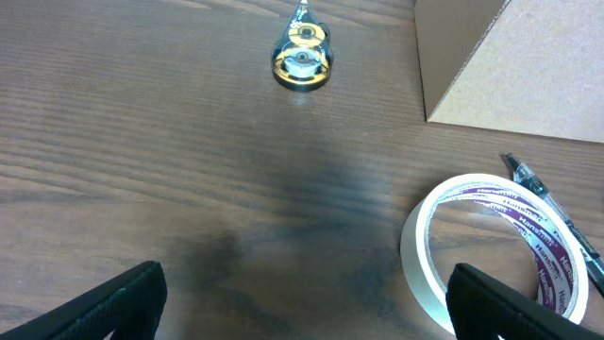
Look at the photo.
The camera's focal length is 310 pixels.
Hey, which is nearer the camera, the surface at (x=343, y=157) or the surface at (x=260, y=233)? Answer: surface at (x=260, y=233)
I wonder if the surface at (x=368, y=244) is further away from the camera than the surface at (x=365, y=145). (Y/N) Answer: N.
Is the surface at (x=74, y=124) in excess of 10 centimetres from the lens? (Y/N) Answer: Y.
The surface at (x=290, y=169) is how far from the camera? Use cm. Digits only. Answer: 20.0
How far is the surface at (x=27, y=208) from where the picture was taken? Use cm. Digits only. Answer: 17.7
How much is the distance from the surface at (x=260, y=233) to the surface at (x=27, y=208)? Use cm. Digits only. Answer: 13.6
